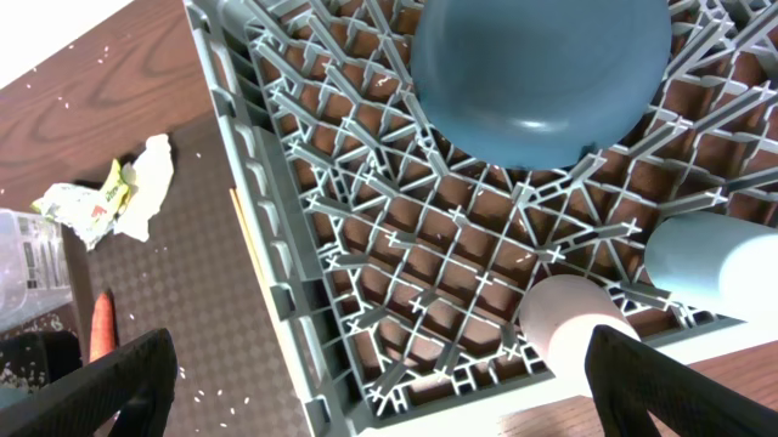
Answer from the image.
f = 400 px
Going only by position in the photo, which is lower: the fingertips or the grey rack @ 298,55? In the photo, the fingertips appear lower than the grey rack @ 298,55.
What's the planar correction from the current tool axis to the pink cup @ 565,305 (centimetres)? The alignment correction needed for the pink cup @ 565,305 in the end effector's frame is 12.7 cm right and 10.1 cm down.
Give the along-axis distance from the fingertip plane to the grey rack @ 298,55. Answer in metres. Along the tool axis, the grey rack @ 298,55 sits beyond the tool tip by 0.398 m.
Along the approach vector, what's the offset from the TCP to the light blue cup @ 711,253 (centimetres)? In the pointing direction, the distance still to close between the jaws and the light blue cup @ 711,253 is 14.5 cm.
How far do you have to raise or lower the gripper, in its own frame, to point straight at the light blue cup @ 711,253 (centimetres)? For the arm to point straight at the light blue cup @ 711,253, its up/down shift in gripper coordinates is 5.3 cm down.
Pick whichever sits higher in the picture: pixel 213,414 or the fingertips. In the picture, the fingertips appear higher than pixel 213,414.
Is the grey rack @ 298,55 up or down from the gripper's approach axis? For pointing at the grey rack @ 298,55, the required vertical shift in gripper coordinates is up.
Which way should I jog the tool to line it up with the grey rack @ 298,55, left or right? The lateral correction needed for the grey rack @ 298,55 is to the left.
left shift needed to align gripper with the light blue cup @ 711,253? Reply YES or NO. NO
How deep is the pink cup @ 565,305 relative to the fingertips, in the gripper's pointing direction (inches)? The remaining forward travel before the fingers are even with the pink cup @ 565,305 is 6.1 in.
